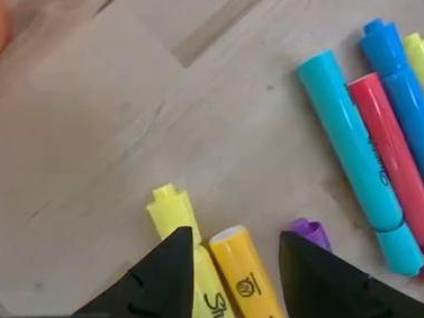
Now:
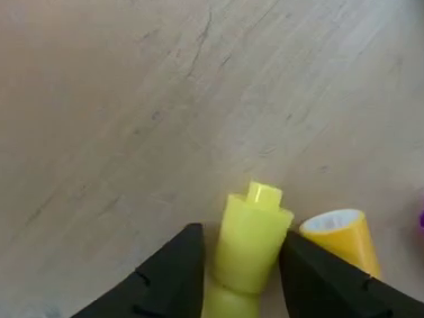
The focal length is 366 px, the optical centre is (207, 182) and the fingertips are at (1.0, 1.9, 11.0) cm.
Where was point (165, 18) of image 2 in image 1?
[136, 97]
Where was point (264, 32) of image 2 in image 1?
[197, 111]
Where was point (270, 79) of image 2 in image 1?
[198, 139]
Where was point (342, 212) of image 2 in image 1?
[233, 229]
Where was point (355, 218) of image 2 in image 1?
[242, 233]
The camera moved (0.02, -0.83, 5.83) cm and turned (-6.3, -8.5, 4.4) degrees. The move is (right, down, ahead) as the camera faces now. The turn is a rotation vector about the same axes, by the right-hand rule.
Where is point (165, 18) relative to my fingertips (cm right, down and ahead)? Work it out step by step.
Match in image 1: (136, 97)
Lens distortion: small
Without the rotation = (136, 97) rotated by (6.3, 8.5, -4.4) degrees = (182, 59)
Disparity in y = 59 - 18 = 41 px
Pixels from centre = 59 - 182 = -123 px
Depth = (focal length * move down - pixels from centre * move ahead) / disparity = (366 * (-0.83) - (-123) * 5.83) / 41 = (-303.78 - (-717.09)) / 41 = 413.31 / 41 = 10.1 cm
Right of the camera = (x - centre x) * depth / focal length = (165 - 207) * 10.1 / 366 = -1.2 cm
Down from the camera = (y - centre y) * depth / focal length = (18 - 182) * 10.1 / 366 = -4.5 cm
From the fingertips = (right, down, depth) - fingertips = (-1.2, -4.5, 10.1) - (1.0, 1.9, 11.0) = (-2.2, -6.4, -0.9) cm
Between the fingers? no
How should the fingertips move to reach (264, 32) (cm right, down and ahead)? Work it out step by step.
Match in image 1: (197, 111)
Lens distortion: small
Without the rotation = (197, 111) rotated by (6.3, 8.5, -4.4) degrees = (245, 66)
Disparity in y = 66 - 32 = 34 px
Pixels from centre = 66 - 182 = -116 px
Depth = (focal length * move down - pixels from centre * move ahead) / disparity = (366 * (-0.83) - (-116) * 5.83) / 34 = (-303.78 - (-676.28)) / 34 = 372.5 / 34 = 11.0 cm
Right of the camera = (x - centre x) * depth / focal length = (264 - 207) * 11.0 / 366 = 1.7 cm
Down from the camera = (y - centre y) * depth / focal length = (32 - 182) * 11.0 / 366 = -4.5 cm
From the fingertips = (right, down, depth) - fingertips = (1.7, -4.5, 11.0) - (1.0, 1.9, 11.0) = (0.7, -6.4, 0.0) cm
Between the fingers? no
